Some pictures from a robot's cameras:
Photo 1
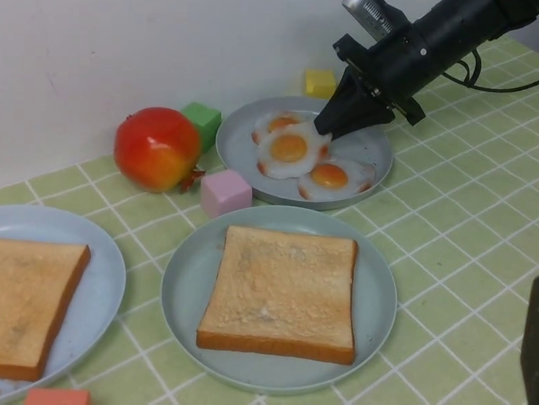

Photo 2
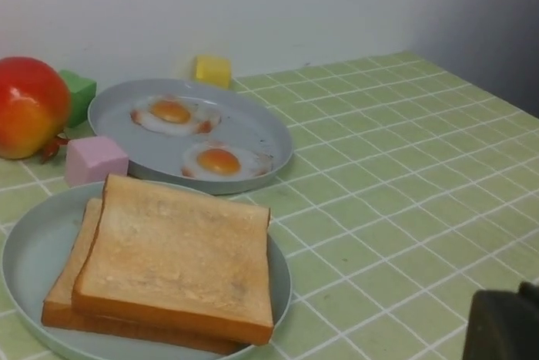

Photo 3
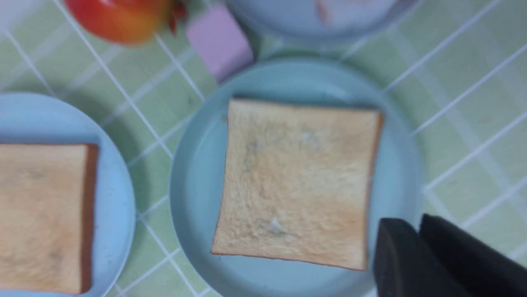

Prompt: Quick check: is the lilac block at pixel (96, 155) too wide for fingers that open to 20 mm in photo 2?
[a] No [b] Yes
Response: b

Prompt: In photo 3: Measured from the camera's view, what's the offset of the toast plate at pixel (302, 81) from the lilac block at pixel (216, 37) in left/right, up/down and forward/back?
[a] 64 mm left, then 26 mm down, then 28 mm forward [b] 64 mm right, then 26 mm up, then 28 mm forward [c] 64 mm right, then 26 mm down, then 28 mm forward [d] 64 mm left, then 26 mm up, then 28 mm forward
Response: c

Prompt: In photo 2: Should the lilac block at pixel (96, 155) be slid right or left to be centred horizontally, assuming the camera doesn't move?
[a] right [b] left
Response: a

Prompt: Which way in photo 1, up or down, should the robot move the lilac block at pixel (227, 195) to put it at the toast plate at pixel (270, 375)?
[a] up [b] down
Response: b

